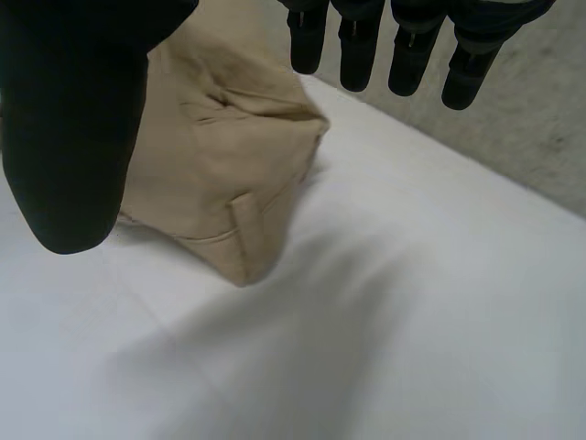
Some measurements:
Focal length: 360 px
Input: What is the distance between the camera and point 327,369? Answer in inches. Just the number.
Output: 7.3
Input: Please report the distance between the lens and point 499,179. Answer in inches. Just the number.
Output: 20.8
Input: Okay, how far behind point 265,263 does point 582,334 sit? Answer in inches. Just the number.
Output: 1.5
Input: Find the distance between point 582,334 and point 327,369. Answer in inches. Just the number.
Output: 8.6
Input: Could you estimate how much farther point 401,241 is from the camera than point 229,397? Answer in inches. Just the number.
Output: 5.4
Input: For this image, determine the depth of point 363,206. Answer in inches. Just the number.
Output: 13.1
